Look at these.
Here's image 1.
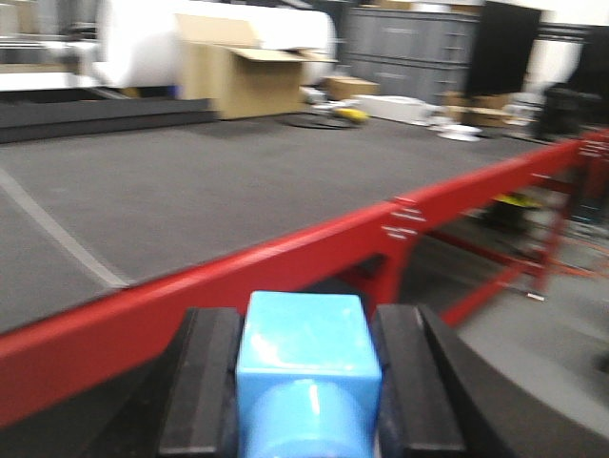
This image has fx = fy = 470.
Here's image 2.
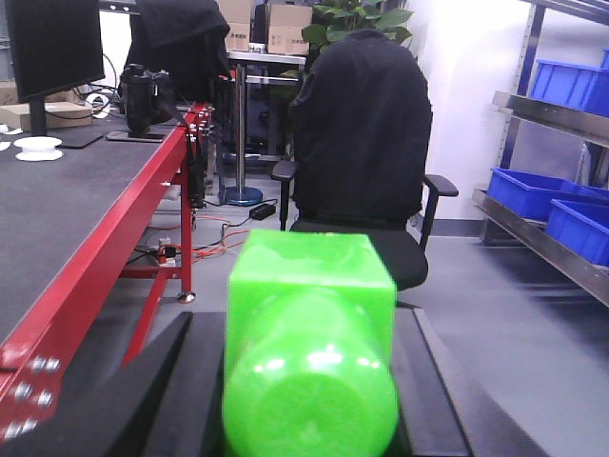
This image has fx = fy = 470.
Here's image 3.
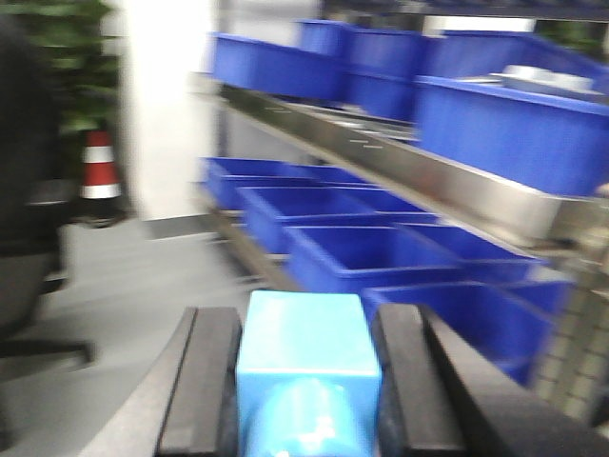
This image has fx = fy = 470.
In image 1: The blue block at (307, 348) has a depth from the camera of 10 centimetres.
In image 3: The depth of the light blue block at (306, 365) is 9 centimetres.
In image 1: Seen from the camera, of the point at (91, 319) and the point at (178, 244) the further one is the point at (178, 244).
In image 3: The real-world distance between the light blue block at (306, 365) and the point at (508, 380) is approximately 4 centimetres.
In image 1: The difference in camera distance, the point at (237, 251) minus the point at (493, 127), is -118 centimetres.
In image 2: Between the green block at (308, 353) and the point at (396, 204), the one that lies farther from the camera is the point at (396, 204).
